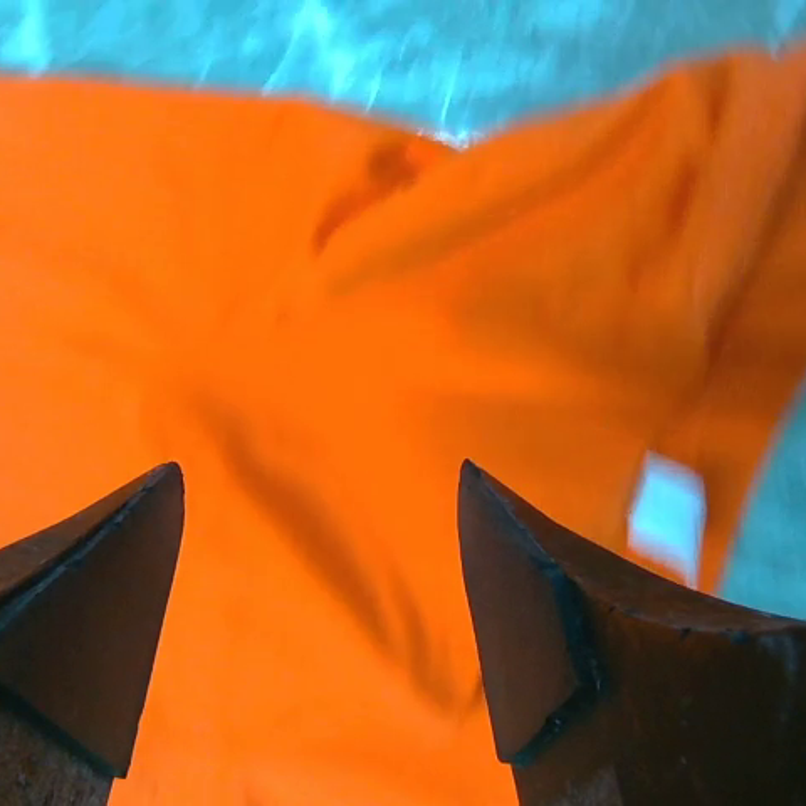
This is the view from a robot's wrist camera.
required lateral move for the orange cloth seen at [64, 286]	left
